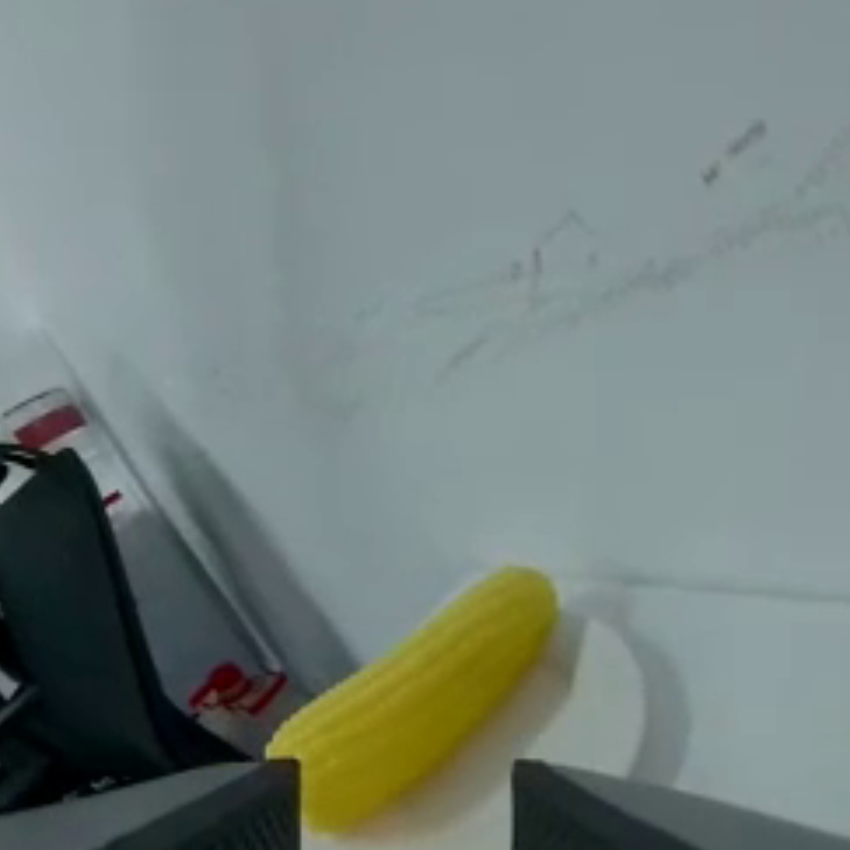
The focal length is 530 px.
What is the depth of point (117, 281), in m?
0.546
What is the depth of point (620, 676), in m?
0.221
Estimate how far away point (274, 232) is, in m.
0.312
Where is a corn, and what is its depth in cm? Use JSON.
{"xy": [372, 736], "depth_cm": 20.7}
